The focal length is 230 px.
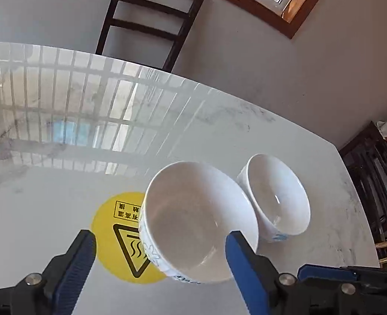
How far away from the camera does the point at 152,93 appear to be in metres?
0.37

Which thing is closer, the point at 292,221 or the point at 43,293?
the point at 43,293

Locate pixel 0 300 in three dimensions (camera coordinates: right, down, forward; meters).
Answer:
(-0.068, 0.052, 0.048)

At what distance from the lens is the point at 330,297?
0.07m

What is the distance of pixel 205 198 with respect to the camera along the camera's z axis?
239mm

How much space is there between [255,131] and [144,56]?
2.361ft

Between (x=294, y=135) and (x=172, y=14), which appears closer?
(x=294, y=135)

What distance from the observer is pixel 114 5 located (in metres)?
0.70

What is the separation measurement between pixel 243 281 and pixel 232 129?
0.35m

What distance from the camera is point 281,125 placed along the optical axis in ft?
1.79

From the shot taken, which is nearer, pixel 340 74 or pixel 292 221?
pixel 292 221

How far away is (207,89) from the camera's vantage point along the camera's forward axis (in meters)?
0.47

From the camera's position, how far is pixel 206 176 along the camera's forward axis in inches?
9.09

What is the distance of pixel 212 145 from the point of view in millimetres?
360

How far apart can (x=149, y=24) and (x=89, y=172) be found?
2.735 feet

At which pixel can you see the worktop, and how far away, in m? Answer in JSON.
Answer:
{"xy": [14, 211], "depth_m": 0.163}

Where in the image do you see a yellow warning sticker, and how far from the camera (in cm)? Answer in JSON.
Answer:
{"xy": [123, 237], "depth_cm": 20.6}

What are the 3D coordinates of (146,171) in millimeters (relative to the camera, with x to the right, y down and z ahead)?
(-56, 17, 268)

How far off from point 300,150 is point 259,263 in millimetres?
495
